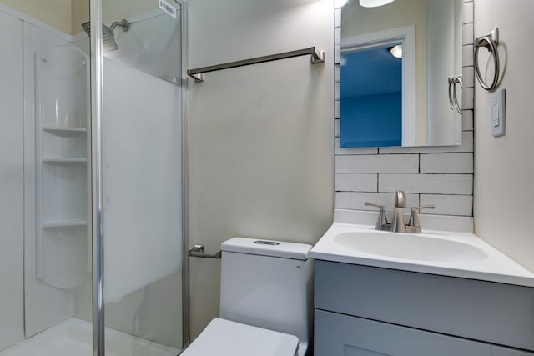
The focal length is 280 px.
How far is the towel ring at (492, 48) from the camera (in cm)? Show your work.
Endpoints: (487, 34), (489, 91)
True span ≈ 17.7 cm
Apparent span = √((489 − 487)² + (91 − 34)²) = 57 px
Depth = focal length × true span ÷ apparent span = 280 × 17.7 ÷ 57 = 86.9 cm
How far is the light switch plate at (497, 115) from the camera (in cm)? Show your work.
Endpoints: (498, 90), (498, 137)
True span ≈ 13.8 cm
Apparent span = 137 − 90 = 47 px
Depth = focal length × true span ÷ apparent span = 280 × 13.8 ÷ 47 = 82.2 cm
